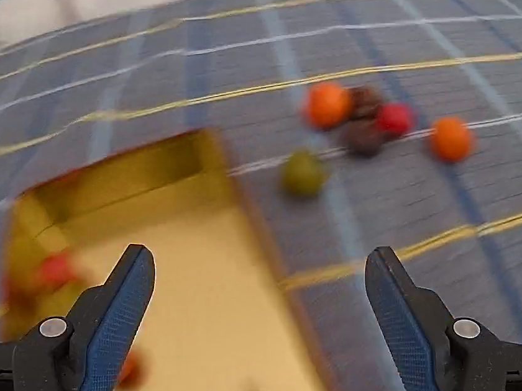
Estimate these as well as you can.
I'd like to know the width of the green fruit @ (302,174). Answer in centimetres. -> about 3.2cm
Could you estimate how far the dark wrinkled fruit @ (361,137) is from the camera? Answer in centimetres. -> about 30.3cm
